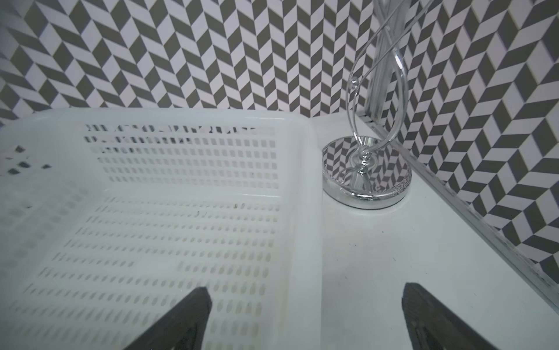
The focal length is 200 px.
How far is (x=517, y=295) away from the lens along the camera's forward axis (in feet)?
0.661

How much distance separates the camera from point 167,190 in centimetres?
29.5

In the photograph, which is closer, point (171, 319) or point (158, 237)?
point (171, 319)

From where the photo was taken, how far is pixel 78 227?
25.6cm

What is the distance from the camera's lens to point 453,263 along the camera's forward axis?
230 mm

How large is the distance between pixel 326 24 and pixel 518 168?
13.43 inches

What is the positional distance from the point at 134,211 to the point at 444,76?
49.6 centimetres

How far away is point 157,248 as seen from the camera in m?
0.235

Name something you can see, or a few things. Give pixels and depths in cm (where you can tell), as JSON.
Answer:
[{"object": "chrome wire stand", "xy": [366, 175]}, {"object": "white perforated basket", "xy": [151, 212], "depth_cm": 27.0}]

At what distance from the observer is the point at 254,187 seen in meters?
0.286

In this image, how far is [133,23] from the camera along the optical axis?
29.1 cm

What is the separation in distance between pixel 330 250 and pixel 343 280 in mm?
34

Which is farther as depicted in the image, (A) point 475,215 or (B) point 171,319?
(A) point 475,215

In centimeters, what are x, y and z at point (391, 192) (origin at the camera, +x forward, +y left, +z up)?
(28.1, -14.9, -1.7)

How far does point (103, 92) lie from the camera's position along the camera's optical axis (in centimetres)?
33.6

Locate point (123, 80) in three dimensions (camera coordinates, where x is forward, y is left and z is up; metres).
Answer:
(0.330, 0.279, 0.158)

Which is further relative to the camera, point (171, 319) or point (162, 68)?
point (162, 68)

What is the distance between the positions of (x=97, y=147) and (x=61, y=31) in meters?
0.173
